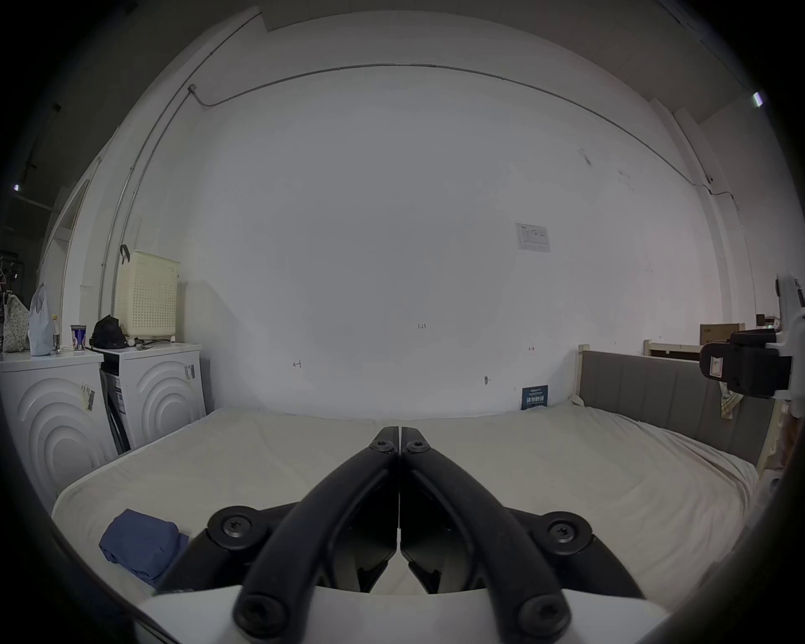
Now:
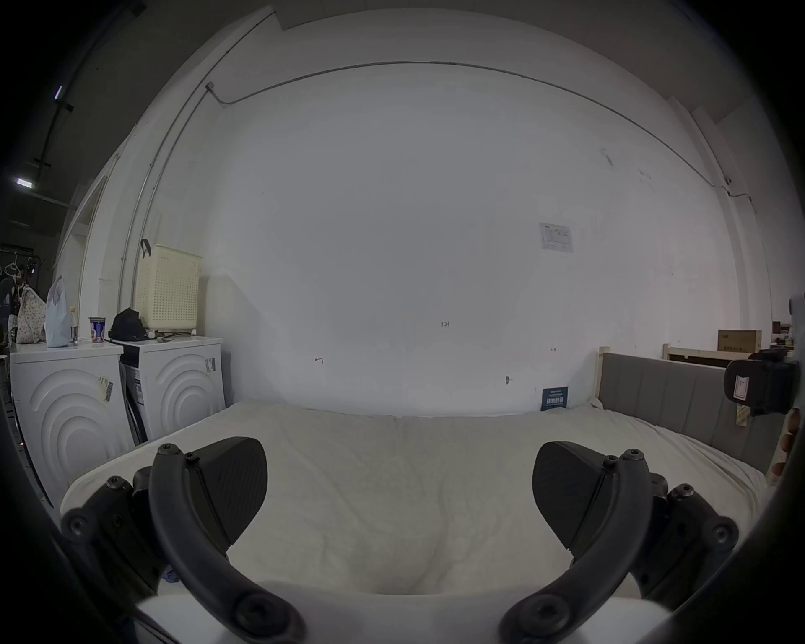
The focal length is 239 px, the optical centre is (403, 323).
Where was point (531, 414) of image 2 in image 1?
[511, 414]
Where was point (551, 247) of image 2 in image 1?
[528, 247]
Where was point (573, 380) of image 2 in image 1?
[553, 378]
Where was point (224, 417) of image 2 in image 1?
[205, 425]
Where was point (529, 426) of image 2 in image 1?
[508, 426]
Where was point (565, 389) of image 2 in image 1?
[545, 387]
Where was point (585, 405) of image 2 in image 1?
[565, 403]
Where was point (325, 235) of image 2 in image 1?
[302, 239]
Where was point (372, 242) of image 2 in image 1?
[348, 245]
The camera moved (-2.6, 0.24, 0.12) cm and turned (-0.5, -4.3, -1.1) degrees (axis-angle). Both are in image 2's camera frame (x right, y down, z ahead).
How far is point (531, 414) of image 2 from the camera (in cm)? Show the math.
Match in image 1: (511, 414)
Lens distortion: too large to triangulate
Depth ≈ 103.6 cm
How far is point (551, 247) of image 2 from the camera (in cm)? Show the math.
Match in image 1: (528, 247)
Lens distortion: too large to triangulate
Depth ≈ 113.7 cm
